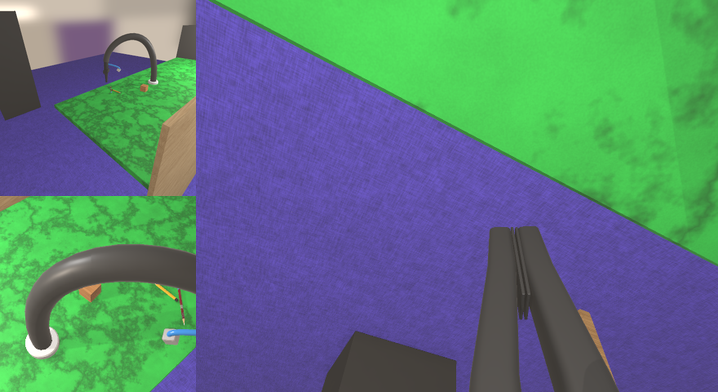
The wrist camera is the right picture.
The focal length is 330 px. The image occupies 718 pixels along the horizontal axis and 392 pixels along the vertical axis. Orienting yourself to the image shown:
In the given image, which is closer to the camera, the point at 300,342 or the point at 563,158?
the point at 563,158

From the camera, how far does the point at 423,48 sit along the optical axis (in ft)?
0.355

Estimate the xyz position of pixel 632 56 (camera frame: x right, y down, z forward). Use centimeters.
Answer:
(5.8, -4.6, 10.9)

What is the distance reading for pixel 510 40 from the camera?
107 millimetres

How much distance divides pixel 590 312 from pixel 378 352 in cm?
112.0

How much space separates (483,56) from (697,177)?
0.336 feet

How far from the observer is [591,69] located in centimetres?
11.2

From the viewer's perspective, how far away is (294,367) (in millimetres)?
1999

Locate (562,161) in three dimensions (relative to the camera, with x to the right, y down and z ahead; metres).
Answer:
(0.042, -0.014, 0.133)

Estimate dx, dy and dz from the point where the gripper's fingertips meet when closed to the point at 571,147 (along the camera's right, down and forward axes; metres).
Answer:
(0.020, -0.038, -0.020)

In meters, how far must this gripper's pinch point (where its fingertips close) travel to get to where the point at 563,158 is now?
0.042

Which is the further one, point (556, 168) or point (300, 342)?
point (300, 342)

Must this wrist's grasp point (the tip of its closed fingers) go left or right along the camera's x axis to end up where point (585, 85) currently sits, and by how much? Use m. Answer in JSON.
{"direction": "right", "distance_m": 0.020}

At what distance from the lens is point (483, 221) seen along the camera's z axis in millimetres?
1325

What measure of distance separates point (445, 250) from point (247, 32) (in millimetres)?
1006

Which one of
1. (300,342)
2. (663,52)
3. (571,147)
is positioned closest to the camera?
(663,52)

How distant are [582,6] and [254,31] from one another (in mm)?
1098

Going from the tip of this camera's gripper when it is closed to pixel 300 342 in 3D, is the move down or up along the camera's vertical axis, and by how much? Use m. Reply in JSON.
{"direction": "down", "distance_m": 0.797}

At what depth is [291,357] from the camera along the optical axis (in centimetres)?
193.4

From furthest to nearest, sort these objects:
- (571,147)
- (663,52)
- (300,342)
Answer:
(300,342)
(571,147)
(663,52)

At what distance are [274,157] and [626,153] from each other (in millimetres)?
1255

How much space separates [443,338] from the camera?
181.4cm

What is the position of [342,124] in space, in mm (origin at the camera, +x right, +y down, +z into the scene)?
(-377, -235, 1087)

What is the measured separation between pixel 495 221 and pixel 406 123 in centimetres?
52.8

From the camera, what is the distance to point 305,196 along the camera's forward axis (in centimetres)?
125.9

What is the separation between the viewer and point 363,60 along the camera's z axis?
0.110 m
